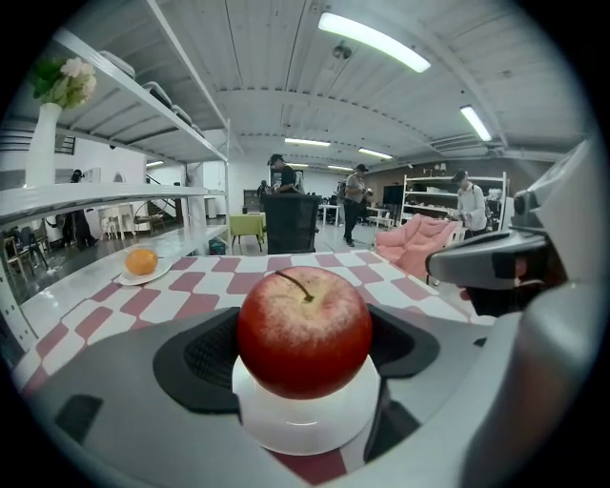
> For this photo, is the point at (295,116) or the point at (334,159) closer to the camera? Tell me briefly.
Should be the point at (295,116).
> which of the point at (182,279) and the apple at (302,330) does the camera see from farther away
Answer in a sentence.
The point at (182,279), it's more distant.
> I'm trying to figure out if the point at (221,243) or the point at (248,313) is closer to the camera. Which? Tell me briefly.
The point at (248,313).
